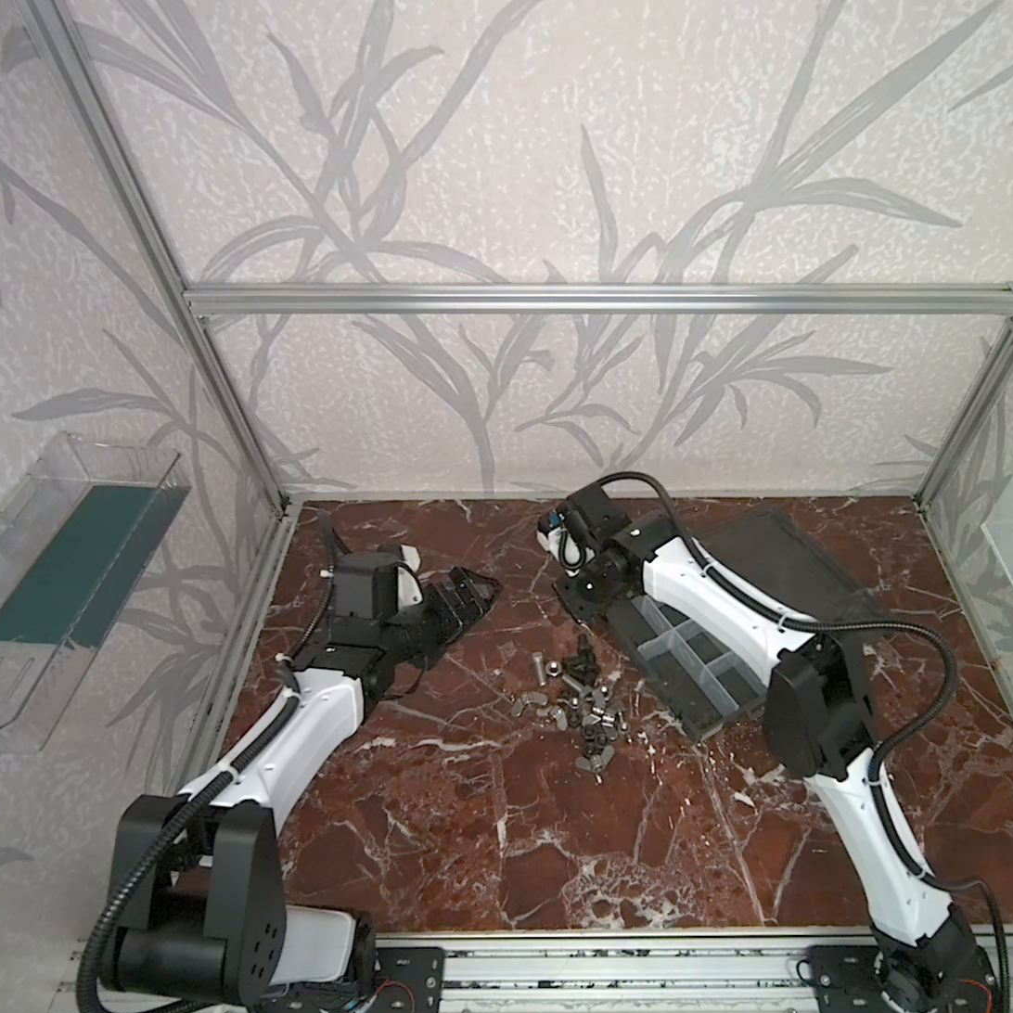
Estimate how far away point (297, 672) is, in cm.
61.7
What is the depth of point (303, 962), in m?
0.568
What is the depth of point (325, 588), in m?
1.121
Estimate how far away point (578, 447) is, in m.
1.201
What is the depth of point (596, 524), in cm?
78.8
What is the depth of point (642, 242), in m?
0.931
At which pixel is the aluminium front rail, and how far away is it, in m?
(480, 987), 0.766 m
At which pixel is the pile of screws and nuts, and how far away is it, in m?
(574, 699), 0.969 m
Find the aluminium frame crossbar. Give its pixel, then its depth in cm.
(238, 296), 96.2 cm
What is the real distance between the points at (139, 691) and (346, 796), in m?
0.307
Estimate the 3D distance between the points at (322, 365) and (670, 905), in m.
0.915
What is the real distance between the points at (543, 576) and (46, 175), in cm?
79.0
